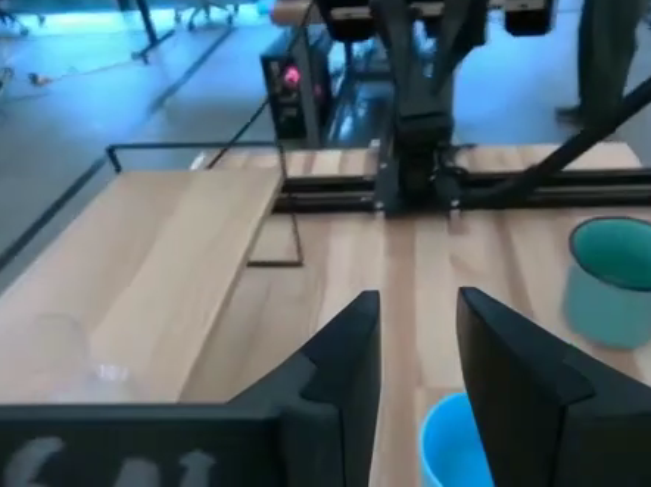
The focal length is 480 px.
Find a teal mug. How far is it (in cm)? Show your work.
Position in the image: (631, 267)
Endpoints: (621, 348), (634, 219)
Apparent span = √((634 - 621)² + (348 - 219)²) = 130 px
Actual span ≈ 13.4 cm
Distance from the camera = focal length × actual span / apparent span = 480 × 13.4 / 130 = 49.5 cm
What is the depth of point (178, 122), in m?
2.976
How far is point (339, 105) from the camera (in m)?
2.599
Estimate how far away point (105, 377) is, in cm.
32.5
